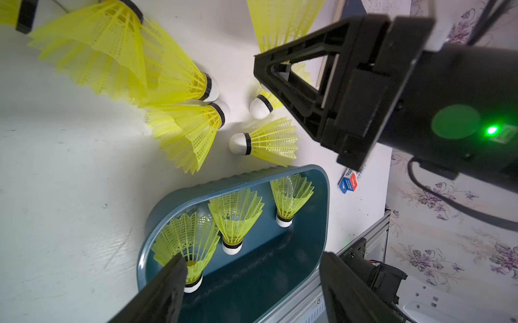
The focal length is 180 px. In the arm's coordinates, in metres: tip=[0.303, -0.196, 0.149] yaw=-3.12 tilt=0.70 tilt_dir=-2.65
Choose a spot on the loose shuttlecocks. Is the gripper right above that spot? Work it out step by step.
Loose shuttlecocks: pixel (266, 139)
Going straight down, the gripper lands at: (182, 190)
Error right in the picture ≈ 0.092 m
Error up in the picture ≈ 0.050 m
Picture right, in the arm's axes = (cos(yaw), sin(yaw)) = (cos(-3.12), sin(-3.12)) = (-1.000, -0.022)
Picture up, in the arm's axes = (-sin(yaw), cos(yaw)) = (0.022, -1.000)
Move = error right × picture right + error up × picture up = 0.092 × (-1.000, -0.022) + 0.050 × (0.022, -1.000) = (-0.091, -0.052) m
Goal = tip + move = (0.303, -0.196) + (-0.091, -0.052) = (0.212, -0.248) m
Length of the move = √((-0.091)² + (-0.052)²) = 0.105 m
Lined up (within 0.02 m)? 0.105 ≥ 0.02, so no
